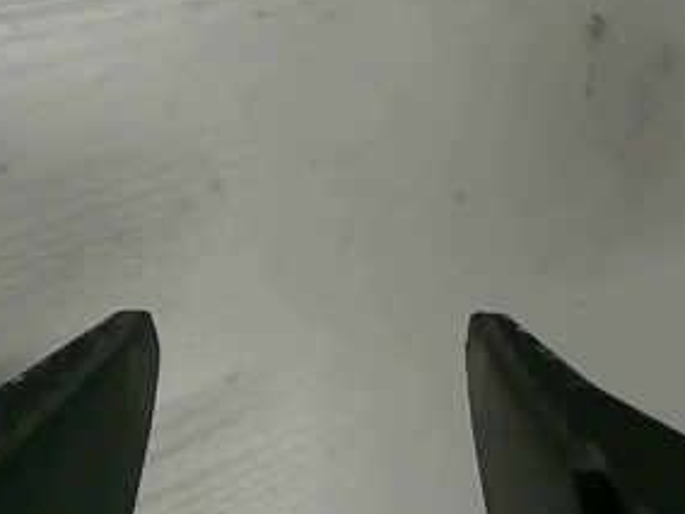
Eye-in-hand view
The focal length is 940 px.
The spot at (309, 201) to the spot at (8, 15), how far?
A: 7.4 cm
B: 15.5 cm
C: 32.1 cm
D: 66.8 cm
A
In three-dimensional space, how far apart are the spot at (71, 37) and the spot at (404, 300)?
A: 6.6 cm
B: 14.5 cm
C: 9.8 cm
C
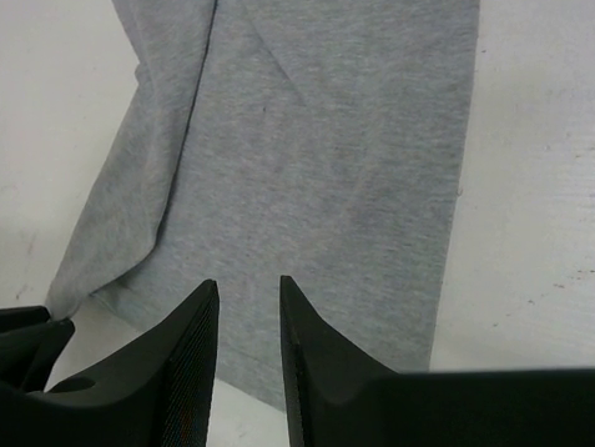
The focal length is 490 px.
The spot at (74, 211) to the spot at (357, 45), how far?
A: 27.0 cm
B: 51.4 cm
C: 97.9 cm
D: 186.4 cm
A
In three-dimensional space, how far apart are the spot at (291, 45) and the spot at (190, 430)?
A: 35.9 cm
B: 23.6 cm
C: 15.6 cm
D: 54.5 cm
B
